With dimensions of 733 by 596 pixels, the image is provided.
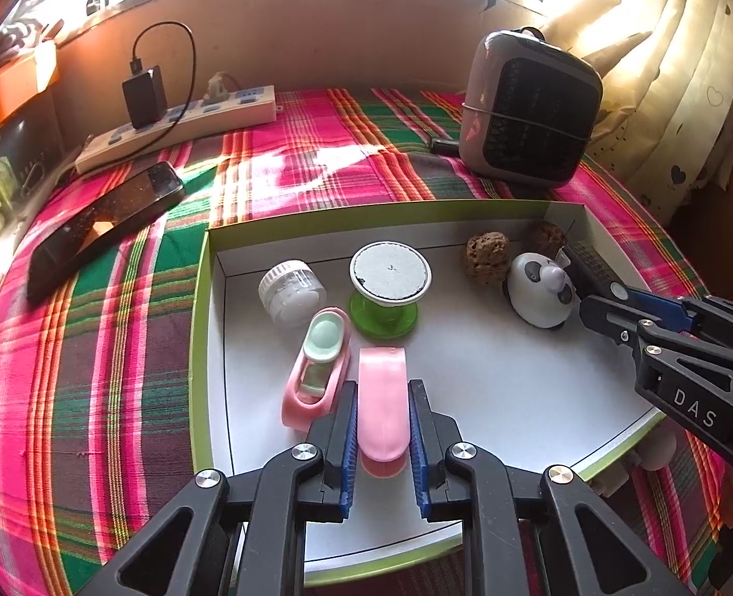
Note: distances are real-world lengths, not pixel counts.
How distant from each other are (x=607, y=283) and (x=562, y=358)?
5.0 cm

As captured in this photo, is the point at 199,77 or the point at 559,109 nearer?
the point at 559,109

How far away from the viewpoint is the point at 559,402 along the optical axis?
131 millimetres

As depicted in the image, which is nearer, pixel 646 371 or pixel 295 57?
pixel 646 371

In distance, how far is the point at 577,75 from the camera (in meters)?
0.156

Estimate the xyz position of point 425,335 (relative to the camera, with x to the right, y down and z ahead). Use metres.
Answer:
(0.028, 0.018, 0.149)

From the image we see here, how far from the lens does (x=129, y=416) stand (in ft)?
0.368

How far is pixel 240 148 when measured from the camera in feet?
0.827

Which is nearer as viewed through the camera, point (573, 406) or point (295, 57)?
point (573, 406)

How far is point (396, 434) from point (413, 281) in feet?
0.199

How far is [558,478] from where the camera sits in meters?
0.059

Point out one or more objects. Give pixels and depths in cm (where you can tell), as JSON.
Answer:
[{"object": "small clear jar", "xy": [291, 292]}, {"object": "green-and-white spool", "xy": [388, 288], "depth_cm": 12.4}, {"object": "black phone", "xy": [104, 222]}, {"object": "charger", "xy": [144, 98]}, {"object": "white panda-faced toy", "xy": [540, 293], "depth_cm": 14.7}, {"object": "mint insert", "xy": [320, 370], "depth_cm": 11.3}]

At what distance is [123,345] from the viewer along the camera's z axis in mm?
134

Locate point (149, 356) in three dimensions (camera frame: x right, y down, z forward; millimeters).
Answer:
(-110, 29, 132)

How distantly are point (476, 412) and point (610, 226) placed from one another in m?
0.250

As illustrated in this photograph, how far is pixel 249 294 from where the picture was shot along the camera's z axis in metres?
0.155

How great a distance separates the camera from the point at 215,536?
0.050 m

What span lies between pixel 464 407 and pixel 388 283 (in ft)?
0.210
